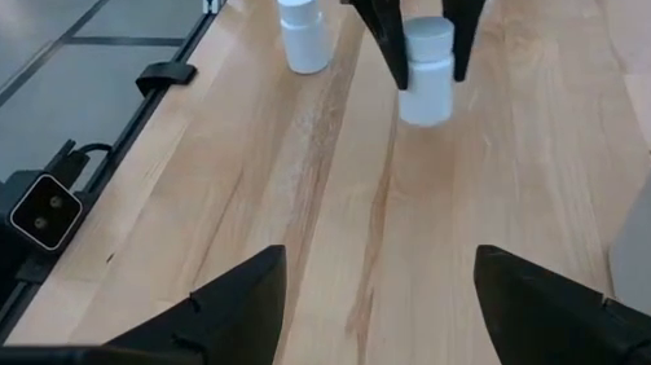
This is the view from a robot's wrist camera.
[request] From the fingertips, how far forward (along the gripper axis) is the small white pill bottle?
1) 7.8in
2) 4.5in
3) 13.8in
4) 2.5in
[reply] 1) 7.8in
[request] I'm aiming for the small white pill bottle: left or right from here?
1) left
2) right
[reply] 2) right
